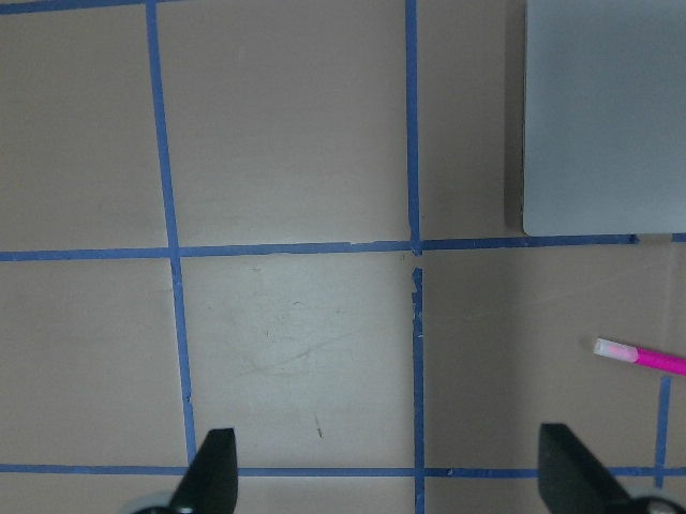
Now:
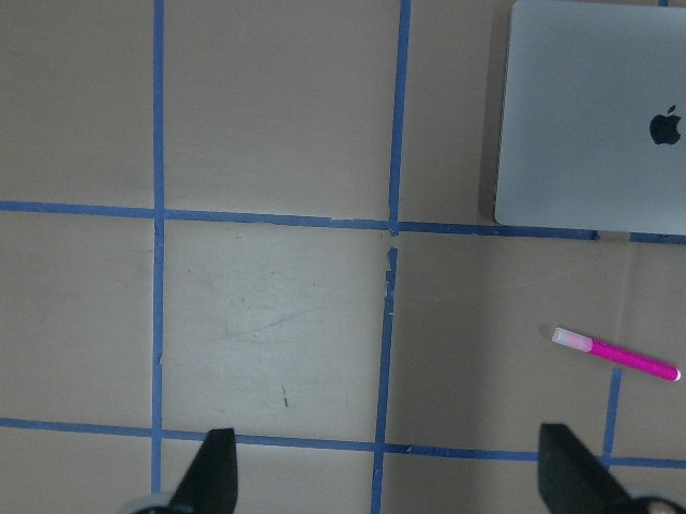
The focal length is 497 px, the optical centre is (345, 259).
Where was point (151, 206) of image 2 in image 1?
[165, 245]
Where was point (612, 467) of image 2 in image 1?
[666, 477]
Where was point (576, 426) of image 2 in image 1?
[625, 439]
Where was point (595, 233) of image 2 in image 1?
[633, 237]
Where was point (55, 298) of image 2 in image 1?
[79, 344]
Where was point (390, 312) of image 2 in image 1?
[420, 334]
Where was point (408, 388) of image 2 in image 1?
[445, 410]
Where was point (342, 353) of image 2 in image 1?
[373, 380]
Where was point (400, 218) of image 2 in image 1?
[422, 237]
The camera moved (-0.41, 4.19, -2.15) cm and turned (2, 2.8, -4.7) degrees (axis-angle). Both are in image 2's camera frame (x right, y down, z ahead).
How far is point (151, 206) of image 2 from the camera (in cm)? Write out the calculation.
In image 1: (165, 245)
Lens distortion: small
With the camera's turn undone = (165, 245) rotated by (-2, -2.8, 4.7) degrees = (138, 246)
Parallax in y = 246 − 206 = 40 px
Pixels from centre = 246 − 259 = -13 px
Depth = (focal length × move down − pixels from centre × move ahead) ÷ parallax = (497 × 4.19 − (-13) × (-2.15)) ÷ 40 = (2082.43 − 27.95) ÷ 40 = 2054.48 ÷ 40 = 51.4 cm
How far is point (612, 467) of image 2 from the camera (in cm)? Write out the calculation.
In image 1: (666, 477)
Lens distortion: small
With the camera's turn undone = (666, 477) rotated by (-2, -2.8, 4.7) degrees = (618, 516)
Parallax in y = 516 − 467 = 49 px
Pixels from centre = 516 − 259 = 257 px
Depth = (focal length × move down − pixels from centre × move ahead) ÷ parallax = (497 × 4.19 − 257 × (-2.15)) ÷ 49 = (2082.43 − (-552.55)) ÷ 49 = 2634.98 ÷ 49 = 53.8 cm
